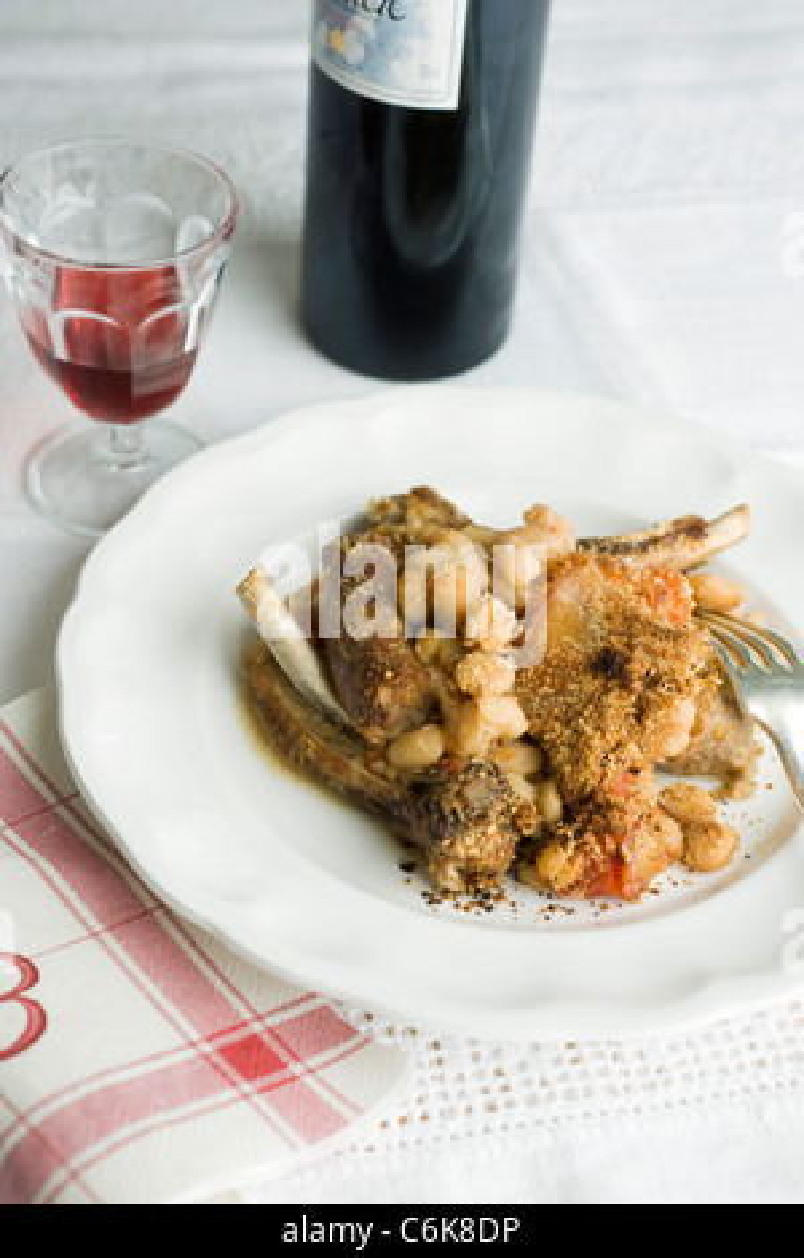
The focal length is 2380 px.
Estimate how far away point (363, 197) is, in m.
0.85
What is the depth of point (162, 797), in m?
0.71
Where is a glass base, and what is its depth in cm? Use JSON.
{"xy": [103, 470], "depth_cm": 85.0}
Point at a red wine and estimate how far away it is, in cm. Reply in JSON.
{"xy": [116, 341], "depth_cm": 80.1}
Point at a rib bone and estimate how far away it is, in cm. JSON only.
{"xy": [674, 543], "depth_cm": 77.6}
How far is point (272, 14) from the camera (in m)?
1.09
